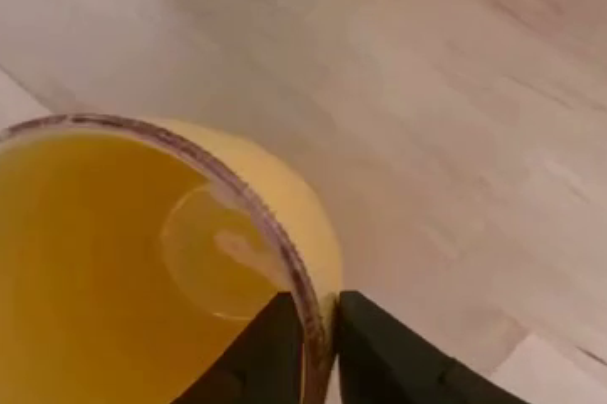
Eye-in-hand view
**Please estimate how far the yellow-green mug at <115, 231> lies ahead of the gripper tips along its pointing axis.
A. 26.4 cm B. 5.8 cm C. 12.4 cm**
B.

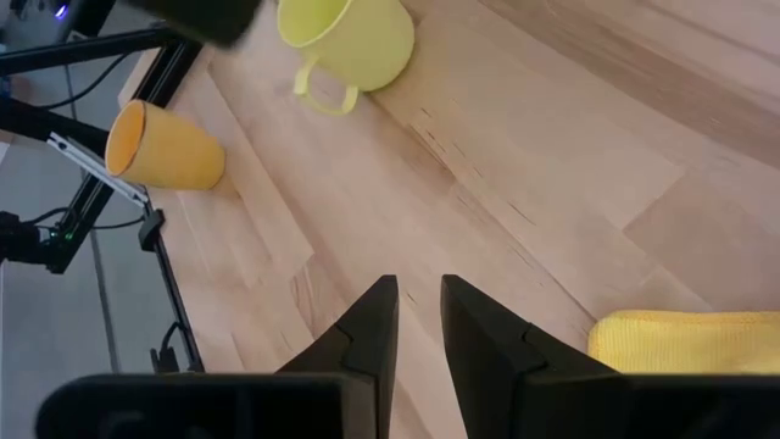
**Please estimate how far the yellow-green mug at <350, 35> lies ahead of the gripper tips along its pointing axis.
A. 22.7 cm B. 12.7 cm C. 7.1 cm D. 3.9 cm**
A.

